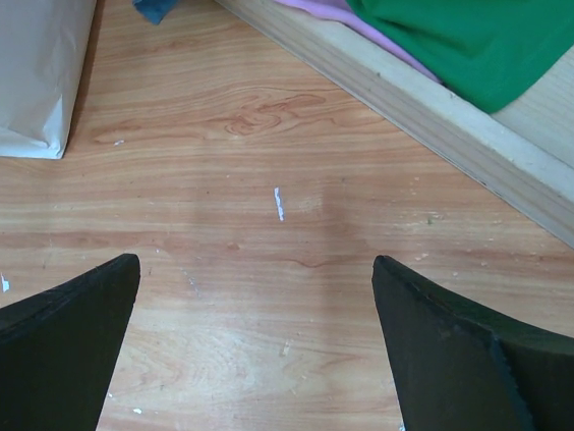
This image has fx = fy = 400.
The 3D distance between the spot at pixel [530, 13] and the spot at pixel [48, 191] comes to 40.0 centimeters.
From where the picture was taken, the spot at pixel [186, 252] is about 30.7 centimeters away.
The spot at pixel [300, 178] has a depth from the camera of 30.1 centimeters.
